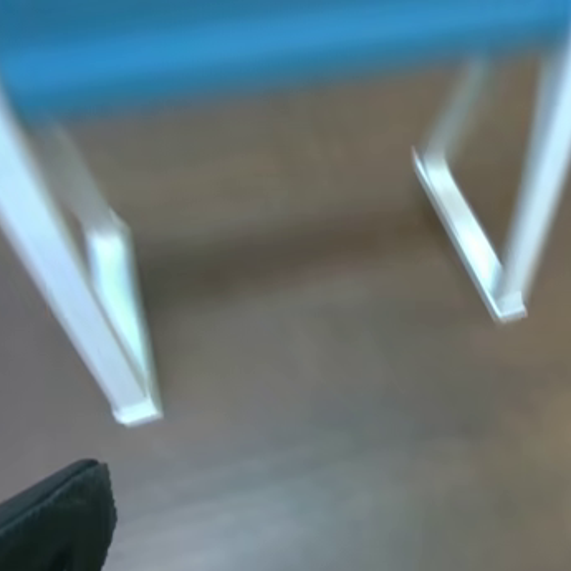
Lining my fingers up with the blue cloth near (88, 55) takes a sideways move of 108 millimeters to the left.
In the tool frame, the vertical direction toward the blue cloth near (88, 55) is up.
